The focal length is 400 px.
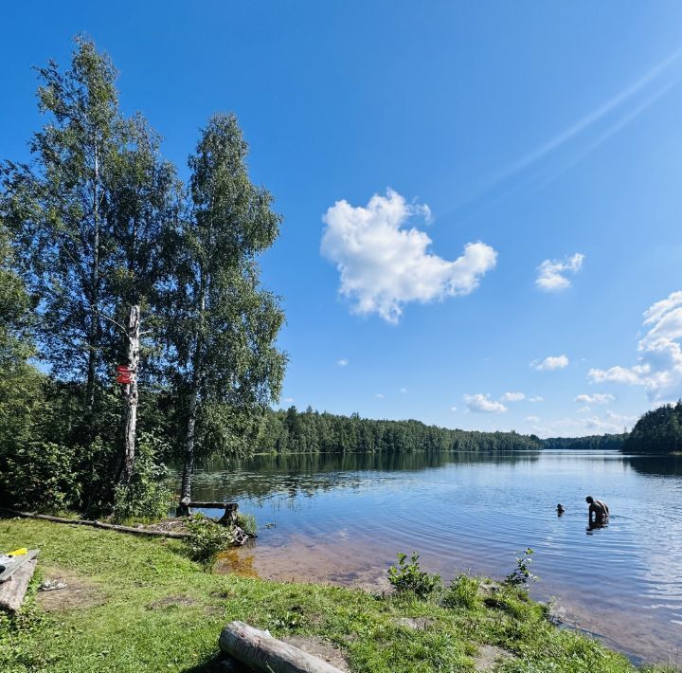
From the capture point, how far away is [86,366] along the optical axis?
1811cm

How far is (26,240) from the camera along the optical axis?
1706 centimetres

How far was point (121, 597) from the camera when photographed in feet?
25.8

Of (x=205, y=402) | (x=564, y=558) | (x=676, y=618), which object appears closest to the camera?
(x=676, y=618)

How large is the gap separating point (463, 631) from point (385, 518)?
17465 mm

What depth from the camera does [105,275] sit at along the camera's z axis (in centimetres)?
1850

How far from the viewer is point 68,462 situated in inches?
594

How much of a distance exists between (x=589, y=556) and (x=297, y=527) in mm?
13078

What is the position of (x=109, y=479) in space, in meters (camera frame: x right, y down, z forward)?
(-9.53, 5.86, 16.33)

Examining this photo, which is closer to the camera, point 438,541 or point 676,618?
point 676,618

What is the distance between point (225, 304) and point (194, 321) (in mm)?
1747

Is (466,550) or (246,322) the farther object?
(246,322)

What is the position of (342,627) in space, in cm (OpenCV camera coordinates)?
(2, 486, 662)

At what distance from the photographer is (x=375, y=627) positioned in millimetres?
6730

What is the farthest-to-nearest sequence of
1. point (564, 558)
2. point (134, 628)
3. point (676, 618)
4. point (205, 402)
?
point (205, 402) > point (564, 558) > point (676, 618) > point (134, 628)

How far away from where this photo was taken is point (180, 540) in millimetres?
13148

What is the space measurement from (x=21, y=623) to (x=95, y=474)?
10519mm

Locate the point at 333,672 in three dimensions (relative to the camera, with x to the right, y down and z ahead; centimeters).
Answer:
(-9, 407, 481)

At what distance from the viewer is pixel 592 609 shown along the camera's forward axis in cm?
1076

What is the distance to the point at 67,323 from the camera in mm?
17844

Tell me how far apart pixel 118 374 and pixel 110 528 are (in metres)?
5.83

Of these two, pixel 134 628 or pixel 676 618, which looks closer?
pixel 134 628

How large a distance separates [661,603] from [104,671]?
14003mm
